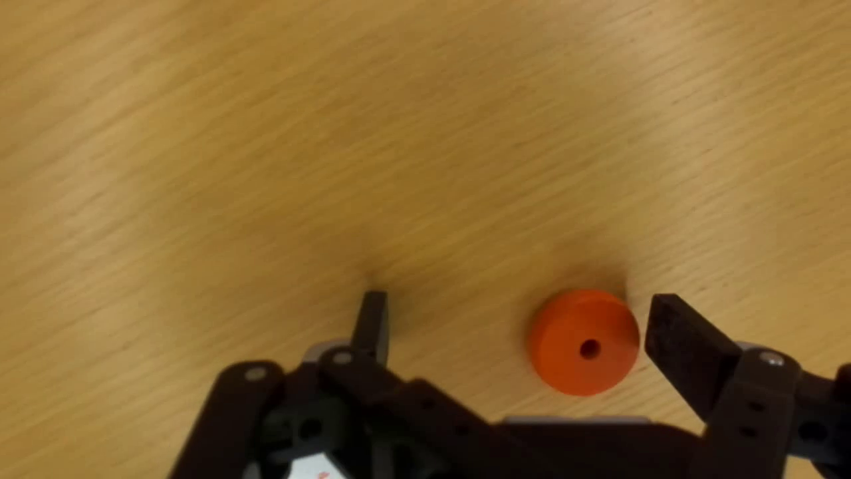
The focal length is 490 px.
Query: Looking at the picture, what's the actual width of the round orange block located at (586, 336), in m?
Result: 0.037 m
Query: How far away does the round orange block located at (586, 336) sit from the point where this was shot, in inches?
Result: 6.4 in
